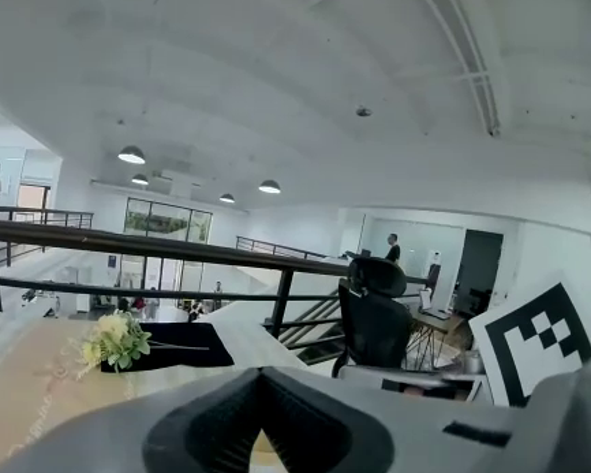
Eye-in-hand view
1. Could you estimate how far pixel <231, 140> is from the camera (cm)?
509 cm.
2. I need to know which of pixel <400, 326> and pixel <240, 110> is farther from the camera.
Pixel <240, 110>.
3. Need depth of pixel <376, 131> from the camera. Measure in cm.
419 cm.
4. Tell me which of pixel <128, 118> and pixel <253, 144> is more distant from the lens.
Pixel <253, 144>.
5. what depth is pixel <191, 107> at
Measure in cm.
370 cm.
